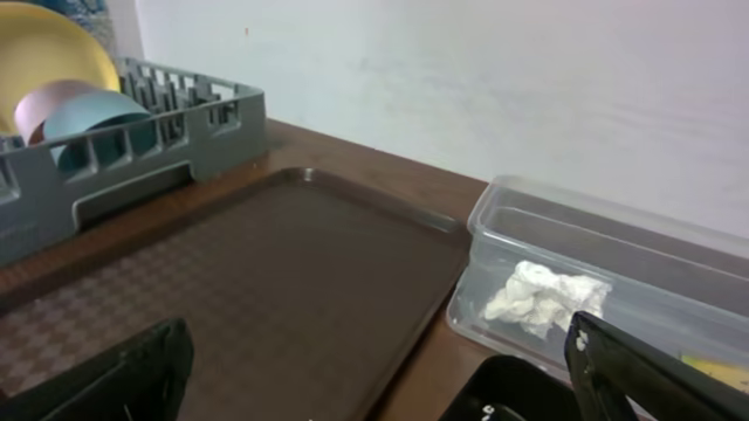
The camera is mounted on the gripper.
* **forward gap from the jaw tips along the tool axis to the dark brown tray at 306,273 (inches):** 10
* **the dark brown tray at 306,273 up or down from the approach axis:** down
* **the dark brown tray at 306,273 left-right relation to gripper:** left
